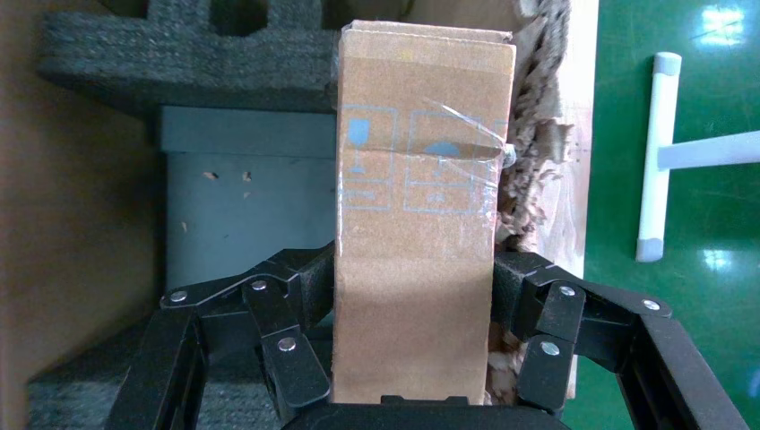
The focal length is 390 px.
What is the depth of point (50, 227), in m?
0.292
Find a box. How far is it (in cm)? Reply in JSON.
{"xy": [418, 206], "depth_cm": 12.3}
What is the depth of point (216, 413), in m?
0.307
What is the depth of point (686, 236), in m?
0.373
